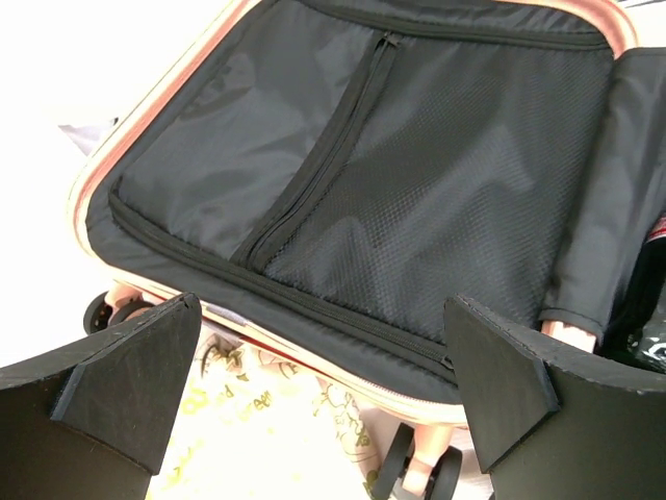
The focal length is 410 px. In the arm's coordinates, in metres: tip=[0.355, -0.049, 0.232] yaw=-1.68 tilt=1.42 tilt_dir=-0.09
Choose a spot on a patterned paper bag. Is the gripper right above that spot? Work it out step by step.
Patterned paper bag: at (260, 417)
Where the gripper would land: (357, 373)
Offset right in the image ~ -0.087 m
Offset up in the image ~ -0.010 m
Image right, in the arm's axes = (cos(yaw), sin(yaw)) = (cos(-1.68), sin(-1.68)) = (-0.109, -0.994)
Image up, in the arm's axes = (-sin(yaw), cos(yaw)) = (0.994, -0.109)
Move = offset right * image right + offset up * image up = -0.087 * (-0.109, -0.994) + (-0.010) * (0.994, -0.109) = (0.000, 0.088) m
Goal = tip + move = (0.355, -0.049) + (0.000, 0.088) = (0.355, 0.039) m
Length of the move = sqrt(0.000**2 + 0.088**2) = 0.088 m
Lined up (within 0.02 m)? 0.088 >= 0.02, so no
